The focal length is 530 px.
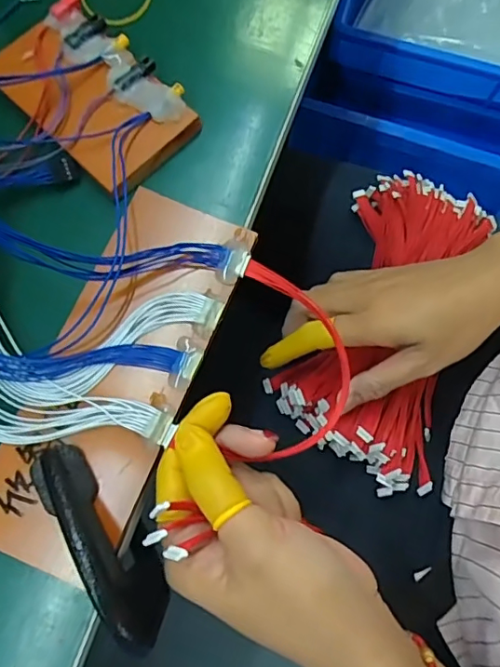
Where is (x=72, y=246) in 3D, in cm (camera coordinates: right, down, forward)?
(-10.7, -5.2, 31.4)

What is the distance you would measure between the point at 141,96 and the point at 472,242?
0.923ft

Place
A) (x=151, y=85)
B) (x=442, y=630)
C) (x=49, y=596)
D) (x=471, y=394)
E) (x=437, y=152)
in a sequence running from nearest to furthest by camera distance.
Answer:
1. (x=49, y=596)
2. (x=151, y=85)
3. (x=442, y=630)
4. (x=471, y=394)
5. (x=437, y=152)

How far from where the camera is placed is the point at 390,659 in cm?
23.2

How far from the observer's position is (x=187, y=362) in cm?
27.0

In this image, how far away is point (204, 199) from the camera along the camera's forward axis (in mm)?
306

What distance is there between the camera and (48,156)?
29.9cm

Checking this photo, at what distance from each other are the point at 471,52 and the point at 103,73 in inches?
19.25

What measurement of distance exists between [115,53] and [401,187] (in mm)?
246

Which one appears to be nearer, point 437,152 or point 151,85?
point 151,85

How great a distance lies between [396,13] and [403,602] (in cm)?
66.3

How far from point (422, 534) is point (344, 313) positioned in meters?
0.16

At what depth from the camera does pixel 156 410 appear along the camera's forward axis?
0.862 feet

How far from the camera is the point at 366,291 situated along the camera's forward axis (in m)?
0.37

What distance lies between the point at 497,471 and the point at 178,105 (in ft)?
0.93

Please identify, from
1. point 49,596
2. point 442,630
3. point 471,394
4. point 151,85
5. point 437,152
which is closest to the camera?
point 49,596

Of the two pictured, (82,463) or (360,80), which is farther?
(360,80)

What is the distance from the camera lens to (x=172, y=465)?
0.26 m

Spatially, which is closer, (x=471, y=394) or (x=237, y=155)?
(x=237, y=155)

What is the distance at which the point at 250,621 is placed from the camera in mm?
229

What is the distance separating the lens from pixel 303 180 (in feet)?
1.51

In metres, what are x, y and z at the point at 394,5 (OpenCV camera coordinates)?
(0.181, -0.413, 0.656)

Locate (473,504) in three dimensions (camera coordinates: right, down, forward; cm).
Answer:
(13.0, 10.0, 31.2)
